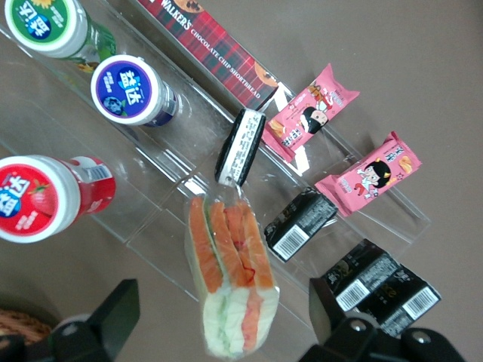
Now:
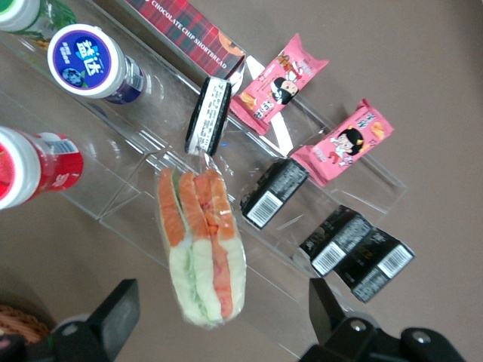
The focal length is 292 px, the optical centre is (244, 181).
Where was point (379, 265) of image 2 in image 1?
[403, 306]
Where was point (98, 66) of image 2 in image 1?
[139, 96]
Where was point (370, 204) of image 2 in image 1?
[391, 235]
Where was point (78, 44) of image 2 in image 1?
[121, 74]
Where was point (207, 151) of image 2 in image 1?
[238, 182]
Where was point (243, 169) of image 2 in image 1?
[266, 195]
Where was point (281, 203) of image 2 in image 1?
[307, 237]
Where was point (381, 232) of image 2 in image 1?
[406, 270]
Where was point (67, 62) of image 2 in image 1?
[109, 91]
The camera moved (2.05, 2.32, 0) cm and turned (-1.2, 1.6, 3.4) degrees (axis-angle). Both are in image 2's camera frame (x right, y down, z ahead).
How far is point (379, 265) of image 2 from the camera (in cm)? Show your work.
In image 1: (403, 306)
Lens distortion: small
With the camera's turn undone = (403, 306) rotated by (1.2, -1.6, -3.4) degrees = (398, 288)
Shift in y = 288 - 265 = 23 px
Pixels from centre = 288 - 181 = 107 px
Depth = (focal length × move down - pixels from centre × move ahead) / shift = (292 × 2.32 - 107 × 0) / 23 = (677.44 - 0) / 23 = 677.44 / 23 = 29.5 cm
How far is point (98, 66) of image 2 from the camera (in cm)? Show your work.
In image 1: (139, 96)
Lens distortion: small
With the camera's turn undone = (139, 96) rotated by (1.2, -1.6, -3.4) degrees = (124, 95)
Shift in y = 95 - 66 = 29 px
Pixels from centre = 95 - 181 = -86 px
Depth = (focal length × move down - pixels from centre × move ahead) / shift = (292 × 2.32 - (-86) × 0) / 29 = (677.44 - 0) / 29 = 677.44 / 29 = 23.4 cm
